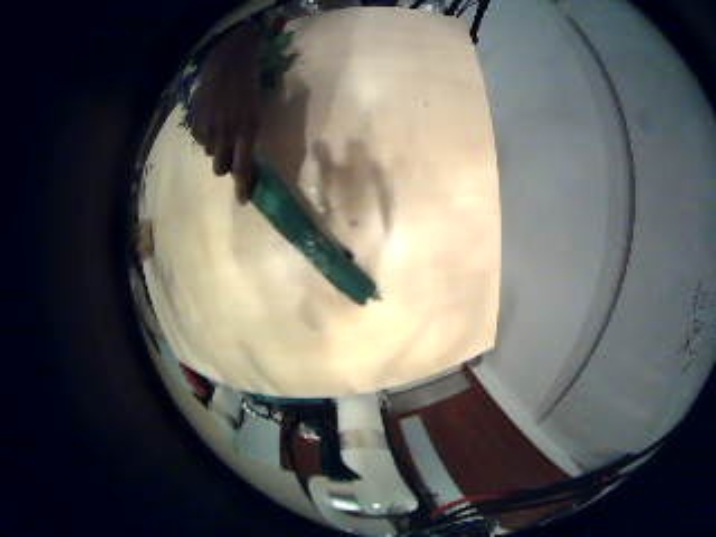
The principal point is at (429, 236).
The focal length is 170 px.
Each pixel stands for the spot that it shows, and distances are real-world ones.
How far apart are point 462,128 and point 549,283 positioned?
772mm

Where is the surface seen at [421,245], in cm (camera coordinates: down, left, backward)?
(1.3, 1.2, -26.3)

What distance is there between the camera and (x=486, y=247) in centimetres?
30.8

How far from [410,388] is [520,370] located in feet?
2.55

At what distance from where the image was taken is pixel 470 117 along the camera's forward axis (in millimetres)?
256

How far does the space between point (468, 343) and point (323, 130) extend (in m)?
0.49

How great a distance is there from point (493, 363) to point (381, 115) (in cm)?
170.9

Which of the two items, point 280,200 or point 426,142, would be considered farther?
point 426,142

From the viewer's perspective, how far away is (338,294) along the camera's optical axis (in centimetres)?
22.9

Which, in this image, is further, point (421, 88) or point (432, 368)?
point (432, 368)

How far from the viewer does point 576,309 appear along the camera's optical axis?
1.760 ft

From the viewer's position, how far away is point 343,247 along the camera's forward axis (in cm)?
22.2

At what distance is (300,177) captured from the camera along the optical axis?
0.19m

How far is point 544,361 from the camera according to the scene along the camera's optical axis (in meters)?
0.69

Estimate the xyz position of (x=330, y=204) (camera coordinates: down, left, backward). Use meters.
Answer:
(-0.043, 0.136, -0.207)

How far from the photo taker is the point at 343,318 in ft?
0.78

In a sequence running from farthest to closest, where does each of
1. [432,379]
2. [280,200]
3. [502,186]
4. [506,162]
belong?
[432,379] > [502,186] > [506,162] > [280,200]

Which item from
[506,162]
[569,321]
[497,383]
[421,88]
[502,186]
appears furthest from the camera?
[497,383]

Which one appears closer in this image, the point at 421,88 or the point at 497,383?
the point at 421,88

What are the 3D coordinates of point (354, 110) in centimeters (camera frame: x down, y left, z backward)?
(-18.2, 10.8, -19.4)

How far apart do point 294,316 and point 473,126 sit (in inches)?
17.40

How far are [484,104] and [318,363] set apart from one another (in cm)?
58.5

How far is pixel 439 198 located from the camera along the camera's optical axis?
261mm
